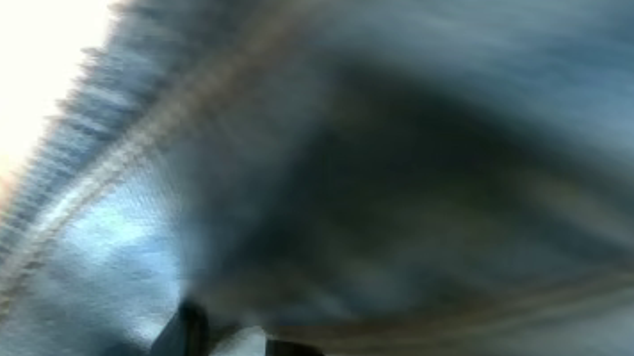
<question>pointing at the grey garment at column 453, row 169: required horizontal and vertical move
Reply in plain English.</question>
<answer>30 millimetres to the right and 33 millimetres up to line up with the grey garment at column 453, row 169.</answer>
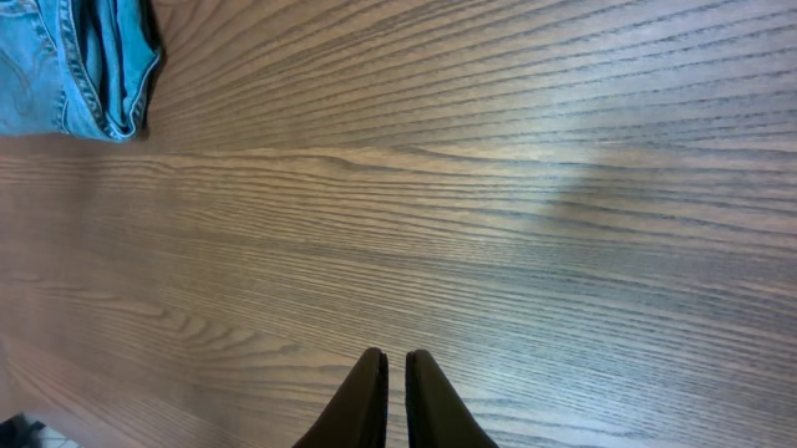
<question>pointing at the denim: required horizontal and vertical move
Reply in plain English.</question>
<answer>280 millimetres to the left and 60 millimetres up to line up with the denim.</answer>
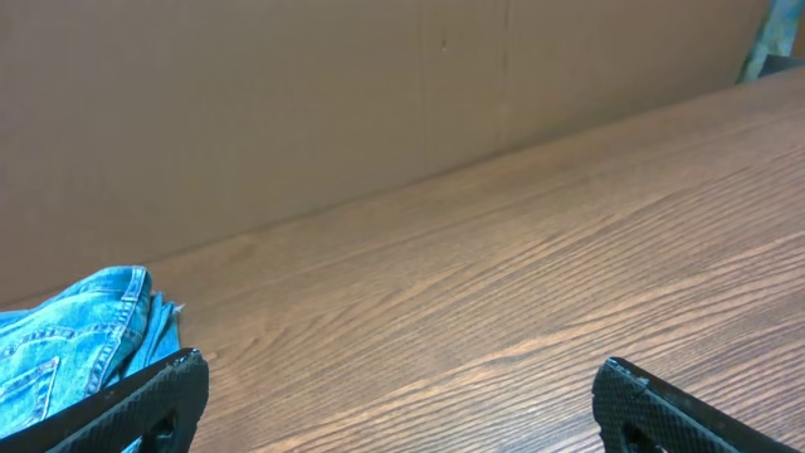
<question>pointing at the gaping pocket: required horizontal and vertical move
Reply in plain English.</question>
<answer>293 millimetres to the left and 179 millimetres down to line up with the gaping pocket.</answer>
